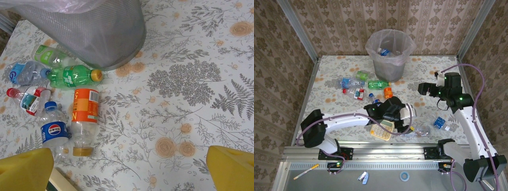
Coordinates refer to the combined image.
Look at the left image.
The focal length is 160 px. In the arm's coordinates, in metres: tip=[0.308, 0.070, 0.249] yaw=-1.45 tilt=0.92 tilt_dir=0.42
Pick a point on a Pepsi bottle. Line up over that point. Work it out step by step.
Pepsi bottle: pixel (56, 133)
Spot straight below the gripper: (173, 161)
Error right in the image: about -0.249 m
Error up in the image: about 0.063 m
Image right, in the arm's axes = (cos(yaw), sin(yaw)) = (cos(-1.45), sin(-1.45)) = (0.121, -0.993)
Image up, in the arm's axes = (-sin(yaw), cos(yaw)) = (0.993, 0.121)
Move = error right * image right + error up * image up = -0.249 * (0.121, -0.993) + 0.063 * (0.993, 0.121) = (0.032, 0.255) m
Goal = tip + move = (0.308, 0.070) + (0.032, 0.255) = (0.340, 0.325) m
Distance to move = sqrt(0.032^2 + 0.255^2) = 0.257 m
Lined up before the move (within 0.02 m)? 0.257 >= 0.02, so no
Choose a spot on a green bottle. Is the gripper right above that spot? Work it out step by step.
Green bottle: pixel (73, 76)
Spot straight below the gripper: (173, 161)
Error right in the image: about -0.212 m
Error up in the image: about 0.202 m
Image right, in the arm's axes = (cos(yaw), sin(yaw)) = (cos(-1.45), sin(-1.45)) = (0.121, -0.993)
Image up, in the arm's axes = (-sin(yaw), cos(yaw)) = (0.993, 0.121)
Move = error right * image right + error up * image up = -0.212 * (0.121, -0.993) + 0.202 * (0.993, 0.121) = (0.175, 0.235) m
Goal = tip + move = (0.308, 0.070) + (0.175, 0.235) = (0.483, 0.305) m
Distance to move = sqrt(0.175^2 + 0.235^2) = 0.293 m
Lined up (within 0.02 m)? 0.293 >= 0.02, so no
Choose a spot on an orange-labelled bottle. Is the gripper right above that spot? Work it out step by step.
Orange-labelled bottle: pixel (84, 120)
Spot straight below the gripper: (173, 161)
Error right in the image: about -0.171 m
Error up in the image: about 0.086 m
Image right, in the arm's axes = (cos(yaw), sin(yaw)) = (cos(-1.45), sin(-1.45)) = (0.121, -0.993)
Image up, in the arm's axes = (-sin(yaw), cos(yaw)) = (0.993, 0.121)
Move = error right * image right + error up * image up = -0.171 * (0.121, -0.993) + 0.086 * (0.993, 0.121) = (0.065, 0.180) m
Goal = tip + move = (0.308, 0.070) + (0.065, 0.180) = (0.373, 0.250) m
Distance to move = sqrt(0.065^2 + 0.180^2) = 0.191 m
Lined up (within 0.02 m)? 0.191 >= 0.02, so no
